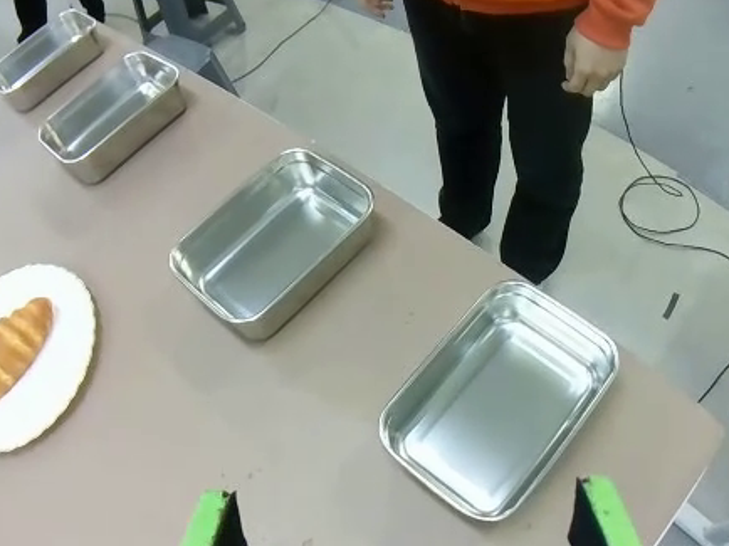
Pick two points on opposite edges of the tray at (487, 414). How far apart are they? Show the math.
Real span ≈ 18.3 cm
Edges: (428, 485), (571, 313)
Apparent span = √((571 − 428)² + (485 − 313)²) = 224 px
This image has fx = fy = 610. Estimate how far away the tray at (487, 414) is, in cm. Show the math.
Depth = focal length × real span / apparent span = 610 × 18.3 / 224 = 49.8 cm
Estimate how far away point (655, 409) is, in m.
0.493
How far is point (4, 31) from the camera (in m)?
2.423
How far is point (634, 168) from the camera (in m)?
1.694
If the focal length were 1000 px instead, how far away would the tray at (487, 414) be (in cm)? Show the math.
Depth = focal length × real span / apparent span = 1000 × 18.3 / 224 = 81.7 cm
